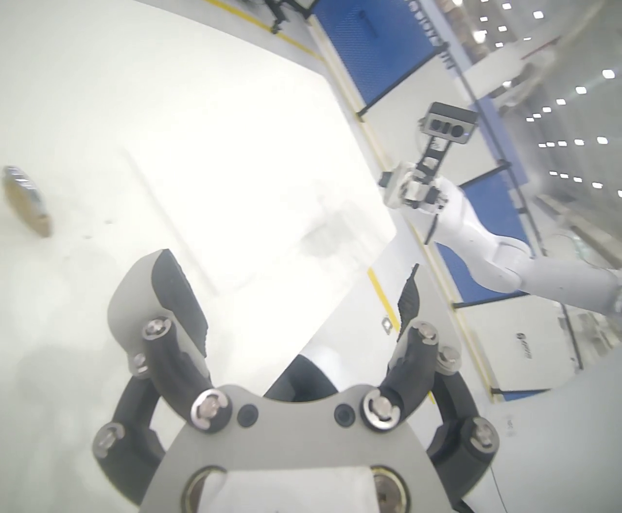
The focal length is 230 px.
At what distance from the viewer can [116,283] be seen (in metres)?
0.211

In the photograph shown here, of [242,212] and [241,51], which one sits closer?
[242,212]

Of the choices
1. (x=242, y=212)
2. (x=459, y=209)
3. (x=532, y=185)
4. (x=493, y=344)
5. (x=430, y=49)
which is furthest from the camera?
(x=493, y=344)

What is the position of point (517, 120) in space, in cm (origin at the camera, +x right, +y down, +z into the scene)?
(252.8, -159.5, 251.4)

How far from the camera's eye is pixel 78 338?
0.180 m

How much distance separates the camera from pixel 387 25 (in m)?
2.498

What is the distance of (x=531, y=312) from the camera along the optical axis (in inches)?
107.03

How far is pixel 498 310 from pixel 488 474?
3.508m

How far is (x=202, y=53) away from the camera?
38.8cm

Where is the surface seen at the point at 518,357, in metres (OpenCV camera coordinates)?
(2.958, 1.386, 2.974)

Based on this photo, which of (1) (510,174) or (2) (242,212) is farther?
(1) (510,174)

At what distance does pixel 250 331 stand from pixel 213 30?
22.36 inches

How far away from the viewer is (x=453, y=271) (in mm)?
3094

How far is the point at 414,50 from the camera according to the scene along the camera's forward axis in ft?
8.097

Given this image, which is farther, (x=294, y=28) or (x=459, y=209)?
(x=294, y=28)

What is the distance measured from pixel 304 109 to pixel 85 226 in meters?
0.571

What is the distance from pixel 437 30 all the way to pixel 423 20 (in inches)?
7.56

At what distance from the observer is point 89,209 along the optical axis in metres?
0.212

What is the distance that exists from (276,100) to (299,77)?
0.203 metres

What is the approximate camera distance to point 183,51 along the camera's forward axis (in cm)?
35.8

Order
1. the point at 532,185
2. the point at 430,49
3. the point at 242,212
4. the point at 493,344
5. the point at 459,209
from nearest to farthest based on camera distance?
the point at 242,212 < the point at 459,209 < the point at 430,49 < the point at 532,185 < the point at 493,344

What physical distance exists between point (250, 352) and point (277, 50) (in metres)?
2.700

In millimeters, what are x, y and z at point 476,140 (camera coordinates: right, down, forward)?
(1933, -1284, 2460)
